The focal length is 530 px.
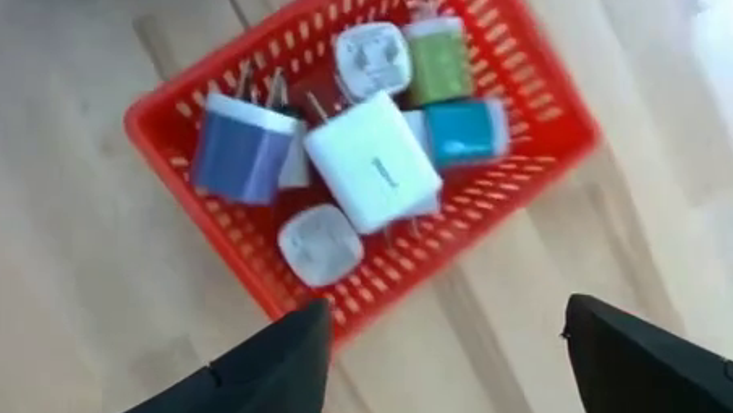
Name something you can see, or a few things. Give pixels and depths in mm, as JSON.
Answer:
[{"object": "white block", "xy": [374, 167], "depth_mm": 208}]

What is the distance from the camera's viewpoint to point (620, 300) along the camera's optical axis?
0.911ft

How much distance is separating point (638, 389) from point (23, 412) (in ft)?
0.858

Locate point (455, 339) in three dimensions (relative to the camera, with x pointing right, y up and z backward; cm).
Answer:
(4.6, -6.8, -26.5)

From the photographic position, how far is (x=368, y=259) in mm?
226

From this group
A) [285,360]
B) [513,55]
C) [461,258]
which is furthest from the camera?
[461,258]

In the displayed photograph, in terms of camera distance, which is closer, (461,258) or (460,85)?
(460,85)

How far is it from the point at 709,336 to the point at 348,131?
24.3 centimetres

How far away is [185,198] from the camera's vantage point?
195mm

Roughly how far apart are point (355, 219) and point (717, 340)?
0.234m

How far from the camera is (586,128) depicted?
216 mm

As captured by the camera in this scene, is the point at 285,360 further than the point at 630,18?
No

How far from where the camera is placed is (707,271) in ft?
0.935

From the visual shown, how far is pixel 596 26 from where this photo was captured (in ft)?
0.914

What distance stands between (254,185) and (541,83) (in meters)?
0.127

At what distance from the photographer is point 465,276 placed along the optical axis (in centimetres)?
26.7

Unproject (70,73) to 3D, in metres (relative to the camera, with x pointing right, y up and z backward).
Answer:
(-0.129, 0.058, -0.245)

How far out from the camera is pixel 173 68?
251 mm
